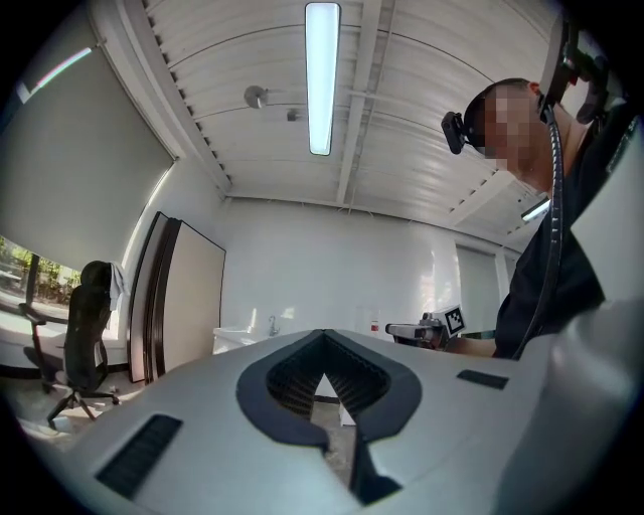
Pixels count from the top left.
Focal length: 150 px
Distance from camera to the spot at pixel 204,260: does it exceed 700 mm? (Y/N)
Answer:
Y.
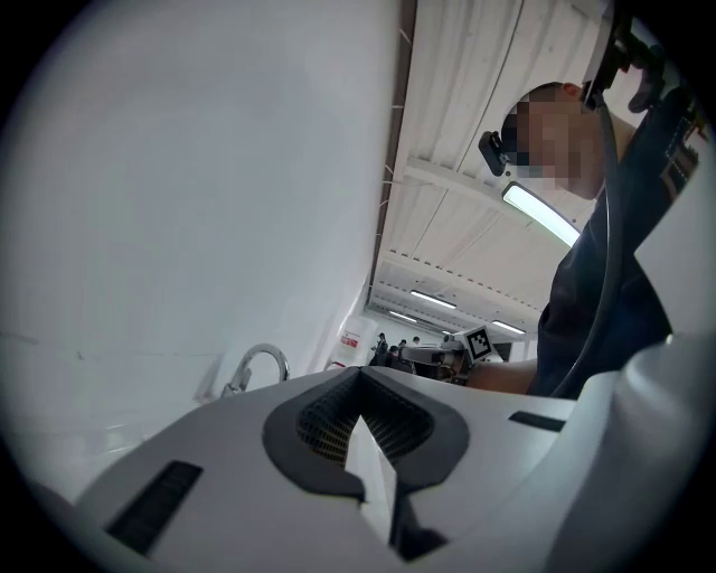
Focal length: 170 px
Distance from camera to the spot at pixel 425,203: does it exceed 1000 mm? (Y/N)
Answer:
Y.
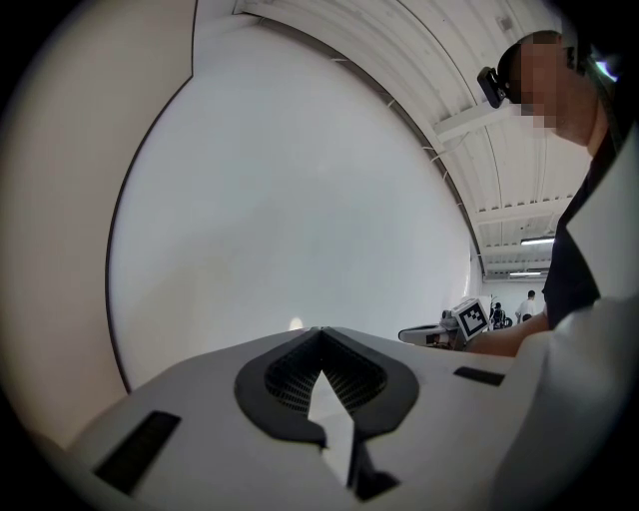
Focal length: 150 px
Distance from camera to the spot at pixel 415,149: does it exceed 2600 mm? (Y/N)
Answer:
N.
